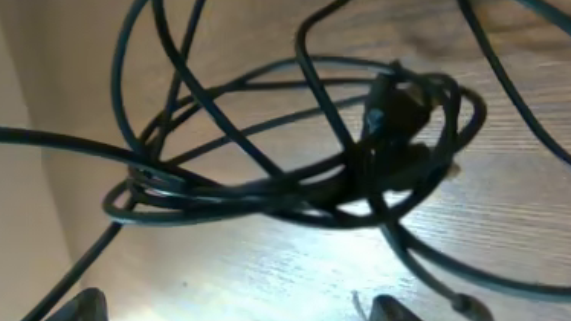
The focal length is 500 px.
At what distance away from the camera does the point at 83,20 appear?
51.6 cm

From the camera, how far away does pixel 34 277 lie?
34.23 inches

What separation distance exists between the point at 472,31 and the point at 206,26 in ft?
0.637

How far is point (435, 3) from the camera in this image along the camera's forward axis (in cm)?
20.8

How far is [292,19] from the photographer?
27.4 centimetres

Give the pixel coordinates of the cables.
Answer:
(290, 152)

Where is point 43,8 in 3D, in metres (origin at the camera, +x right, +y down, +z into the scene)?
(-0.318, -0.199, 0.614)

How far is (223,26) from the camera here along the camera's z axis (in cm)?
32.5

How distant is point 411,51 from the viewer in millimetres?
224

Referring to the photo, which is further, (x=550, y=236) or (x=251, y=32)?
(x=251, y=32)

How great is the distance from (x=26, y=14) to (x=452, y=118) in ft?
2.223

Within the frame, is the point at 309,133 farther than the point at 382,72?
Yes

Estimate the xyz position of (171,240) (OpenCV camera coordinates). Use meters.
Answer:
(-0.117, 0.082, 0.506)

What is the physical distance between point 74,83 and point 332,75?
0.450 m

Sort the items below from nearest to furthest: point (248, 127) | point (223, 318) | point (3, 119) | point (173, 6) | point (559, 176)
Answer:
point (559, 176)
point (248, 127)
point (173, 6)
point (223, 318)
point (3, 119)

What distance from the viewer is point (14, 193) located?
2.780 ft

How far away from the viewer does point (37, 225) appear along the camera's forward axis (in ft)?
2.864

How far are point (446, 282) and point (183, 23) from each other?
0.248 m

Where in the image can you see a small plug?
[399,104]
